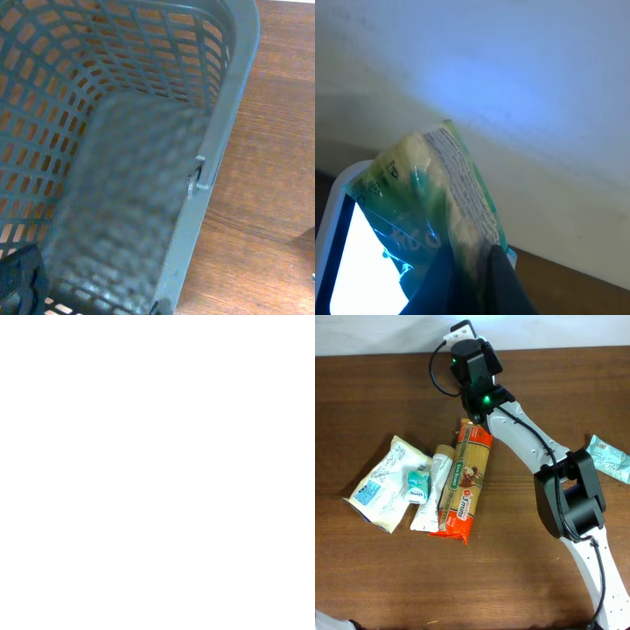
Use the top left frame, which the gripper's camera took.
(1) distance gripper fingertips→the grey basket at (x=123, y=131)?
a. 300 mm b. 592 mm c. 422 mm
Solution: c
